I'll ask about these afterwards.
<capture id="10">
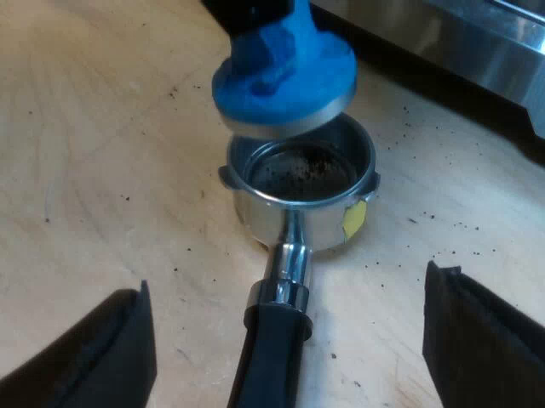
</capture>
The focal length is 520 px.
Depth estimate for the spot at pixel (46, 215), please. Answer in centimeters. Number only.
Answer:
23.9
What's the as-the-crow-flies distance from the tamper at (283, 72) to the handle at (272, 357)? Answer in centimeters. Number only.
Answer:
9.4
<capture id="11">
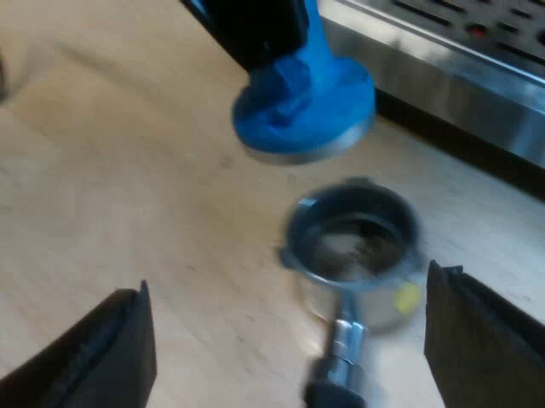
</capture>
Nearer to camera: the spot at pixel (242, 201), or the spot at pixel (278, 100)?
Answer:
spot at pixel (278, 100)
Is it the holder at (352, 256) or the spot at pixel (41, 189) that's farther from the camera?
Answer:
spot at pixel (41, 189)
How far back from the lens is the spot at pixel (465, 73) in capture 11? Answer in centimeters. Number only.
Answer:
26.2
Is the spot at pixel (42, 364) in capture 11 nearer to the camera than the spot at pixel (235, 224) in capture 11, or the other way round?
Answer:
spot at pixel (42, 364) in capture 11
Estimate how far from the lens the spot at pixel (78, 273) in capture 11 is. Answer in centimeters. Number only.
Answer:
26.5
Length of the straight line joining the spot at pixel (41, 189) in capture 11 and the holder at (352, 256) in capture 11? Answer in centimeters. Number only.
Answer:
18.2
